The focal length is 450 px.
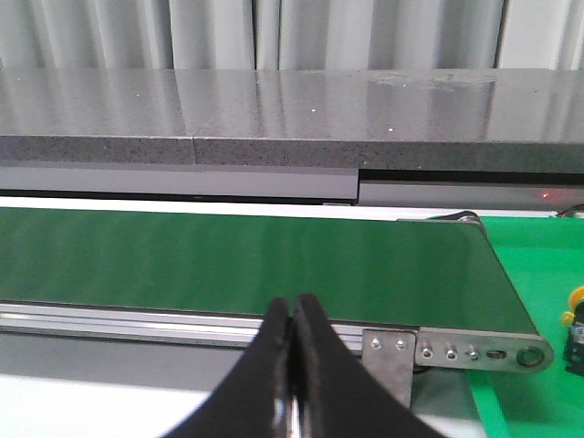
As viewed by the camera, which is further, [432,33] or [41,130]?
[432,33]

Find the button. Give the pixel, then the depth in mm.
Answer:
[575,333], 341 mm

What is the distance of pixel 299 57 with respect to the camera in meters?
1.19

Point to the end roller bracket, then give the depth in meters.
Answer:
[456,349], 0.287 meters

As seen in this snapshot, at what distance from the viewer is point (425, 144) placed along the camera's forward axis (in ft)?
1.87

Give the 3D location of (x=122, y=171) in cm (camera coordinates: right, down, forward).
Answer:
(-23.7, -5.3, 64.4)

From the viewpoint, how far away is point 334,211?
614mm

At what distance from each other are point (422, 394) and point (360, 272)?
0.10 metres

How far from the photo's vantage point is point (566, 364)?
34.9 cm

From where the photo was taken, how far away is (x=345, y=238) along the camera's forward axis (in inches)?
15.77

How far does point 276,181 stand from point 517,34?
2.671 ft

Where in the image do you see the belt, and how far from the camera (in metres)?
(238, 260), 0.369 metres

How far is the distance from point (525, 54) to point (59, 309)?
3.795ft

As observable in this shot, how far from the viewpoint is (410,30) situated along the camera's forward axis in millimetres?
1150

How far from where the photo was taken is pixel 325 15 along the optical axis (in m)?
1.17

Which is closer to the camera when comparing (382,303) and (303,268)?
(382,303)

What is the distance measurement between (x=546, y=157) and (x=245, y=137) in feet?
1.24

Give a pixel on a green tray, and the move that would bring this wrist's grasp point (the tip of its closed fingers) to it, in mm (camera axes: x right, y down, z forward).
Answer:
(538, 275), offset (250, 36, 342)

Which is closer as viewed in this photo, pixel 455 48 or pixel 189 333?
pixel 189 333

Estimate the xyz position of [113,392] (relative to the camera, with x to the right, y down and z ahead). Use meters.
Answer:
(-0.131, 0.138, 0.338)

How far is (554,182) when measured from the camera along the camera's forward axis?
596 millimetres
